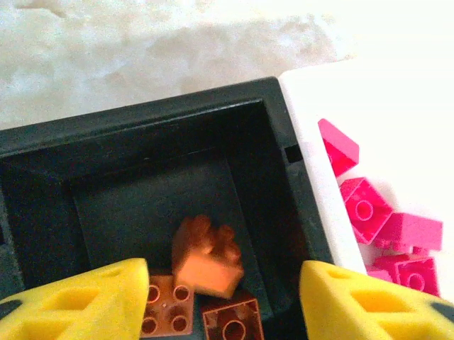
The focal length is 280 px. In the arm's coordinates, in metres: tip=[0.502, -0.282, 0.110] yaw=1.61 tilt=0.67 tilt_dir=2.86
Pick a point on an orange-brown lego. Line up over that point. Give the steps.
Orange-brown lego: pixel (206, 251)
Going straight down, the gripper lands at: (199, 256)
Offset right in the image ≈ 0.003 m
Offset up in the image ≈ 0.002 m
Image right, in the arm's axes = (cos(yaw), sin(yaw)) = (cos(1.61), sin(1.61)) = (-0.039, 0.999)
Image up, in the arm's axes = (-sin(yaw), cos(yaw)) = (-0.999, -0.039)
Move = offset right × image right + offset up × image up = 0.003 × (-0.039, 0.999) + 0.002 × (-0.999, -0.039) = (-0.002, 0.003) m
Target = tip + move = (0.502, -0.282) + (-0.002, 0.003) = (0.500, -0.279) m
Length of the move = √((-0.002)² + 0.003²) = 0.004 m
Lined up before the move (within 0.02 m)? 0.004 < 0.02, so yes
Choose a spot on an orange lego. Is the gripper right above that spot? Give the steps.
Orange lego: pixel (234, 319)
Going straight down, the gripper lands at: (199, 256)
Offset right in the image ≈ 0.022 m
Offset up in the image ≈ -0.036 m
Image right, in the arm's axes = (cos(yaw), sin(yaw)) = (cos(1.61), sin(1.61)) = (-0.039, 0.999)
Image up, in the arm's axes = (-sin(yaw), cos(yaw)) = (-0.999, -0.039)
Move = offset right × image right + offset up × image up = 0.022 × (-0.039, 0.999) + (-0.036) × (-0.999, -0.039) = (0.035, 0.023) m
Target = tip + move = (0.502, -0.282) + (0.035, 0.023) = (0.537, -0.259) m
Length of the move = √(0.035² + 0.023²) = 0.042 m
Lined up (within 0.02 m)? 0.042 ≥ 0.02, so no
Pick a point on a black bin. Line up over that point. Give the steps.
Black bin: pixel (101, 185)
Going straight down, the gripper lands at: (199, 256)
Offset right in the image ≈ -0.056 m
Offset up in the image ≈ 0.038 m
Image right, in the arm's axes = (cos(yaw), sin(yaw)) = (cos(1.61), sin(1.61)) = (-0.039, 0.999)
Image up, in the arm's axes = (-sin(yaw), cos(yaw)) = (-0.999, -0.039)
Move = offset right × image right + offset up × image up = -0.056 × (-0.039, 0.999) + 0.038 × (-0.999, -0.039) = (-0.036, -0.057) m
Target = tip + move = (0.502, -0.282) + (-0.036, -0.057) = (0.466, -0.339) m
Length of the move = √((-0.036)² + (-0.057)²) = 0.067 m
Lined up before the move (within 0.02 m)? 0.067 ≥ 0.02, so no
